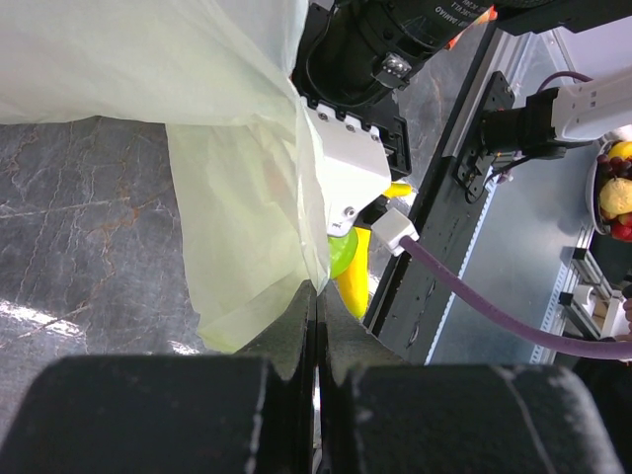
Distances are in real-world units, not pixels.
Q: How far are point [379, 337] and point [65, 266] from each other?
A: Best guess: 36.4 centimetres.
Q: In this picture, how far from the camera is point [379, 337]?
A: Depth: 50.9 centimetres.
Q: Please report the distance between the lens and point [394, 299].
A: Depth: 51.9 centimetres.
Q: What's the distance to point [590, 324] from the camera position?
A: I'd say 92.2 centimetres.
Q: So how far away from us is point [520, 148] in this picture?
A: 54.8 centimetres from the camera.
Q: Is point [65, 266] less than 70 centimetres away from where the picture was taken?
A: Yes
